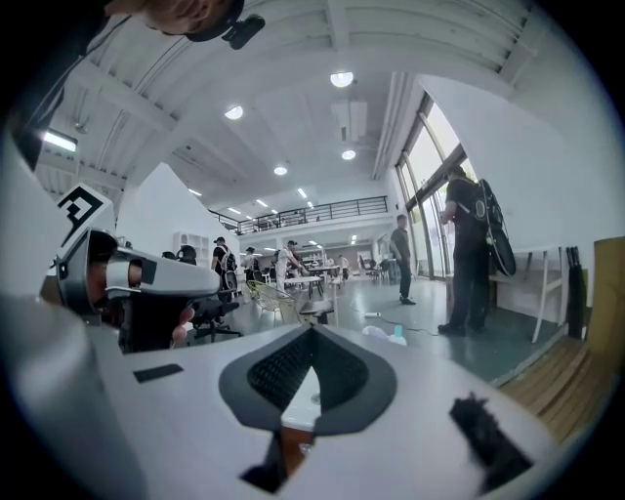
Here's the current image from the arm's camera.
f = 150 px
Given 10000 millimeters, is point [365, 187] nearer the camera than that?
yes

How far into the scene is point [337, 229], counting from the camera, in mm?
6163 millimeters

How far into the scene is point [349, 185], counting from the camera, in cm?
637.5 centimeters

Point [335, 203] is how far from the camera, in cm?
643.0 centimeters

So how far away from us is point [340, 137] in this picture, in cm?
448.5 centimeters

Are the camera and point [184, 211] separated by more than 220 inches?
no

